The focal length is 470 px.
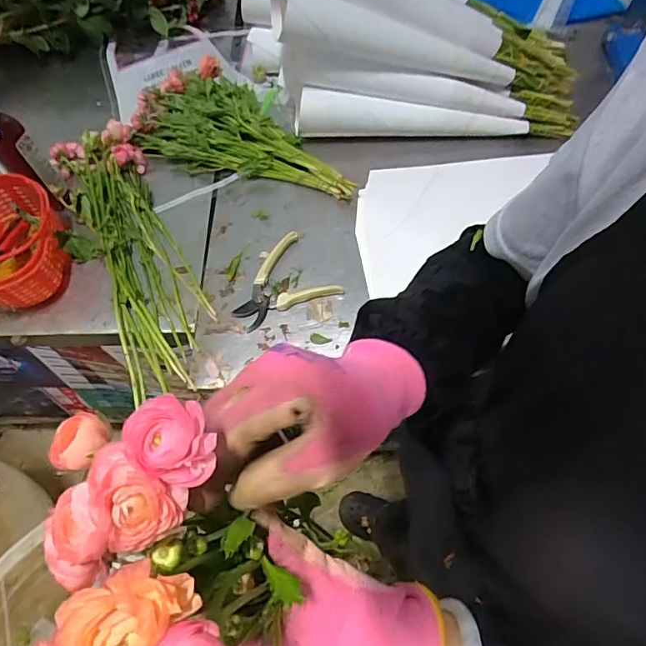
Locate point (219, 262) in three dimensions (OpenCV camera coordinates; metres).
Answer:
(-0.172, -0.101, 0.779)

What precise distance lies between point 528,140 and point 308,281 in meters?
0.48

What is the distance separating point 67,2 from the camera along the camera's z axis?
1.04 meters

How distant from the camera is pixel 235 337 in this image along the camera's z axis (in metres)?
0.71

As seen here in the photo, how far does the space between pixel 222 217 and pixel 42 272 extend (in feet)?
0.97

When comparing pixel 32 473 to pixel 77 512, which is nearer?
pixel 77 512

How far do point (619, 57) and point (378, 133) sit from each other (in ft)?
1.70

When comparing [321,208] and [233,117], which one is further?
[233,117]

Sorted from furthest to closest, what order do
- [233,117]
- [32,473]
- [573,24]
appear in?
[32,473], [573,24], [233,117]

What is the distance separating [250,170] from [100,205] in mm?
269

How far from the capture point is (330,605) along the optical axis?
0.26 m

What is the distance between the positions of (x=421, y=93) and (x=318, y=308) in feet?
1.36

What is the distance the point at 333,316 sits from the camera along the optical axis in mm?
712

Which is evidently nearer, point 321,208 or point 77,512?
point 77,512

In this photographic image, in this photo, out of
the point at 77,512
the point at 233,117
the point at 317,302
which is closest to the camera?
the point at 77,512

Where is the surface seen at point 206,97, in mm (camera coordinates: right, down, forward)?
(-229, -440, 922)

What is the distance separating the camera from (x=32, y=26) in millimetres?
1021

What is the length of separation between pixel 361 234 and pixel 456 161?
207mm

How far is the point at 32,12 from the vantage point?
1008mm

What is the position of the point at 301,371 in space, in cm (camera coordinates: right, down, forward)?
(-1.1, 2.3, 22.7)

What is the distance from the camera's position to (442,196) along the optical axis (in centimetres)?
86.2

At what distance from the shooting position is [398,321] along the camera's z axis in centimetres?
30.2
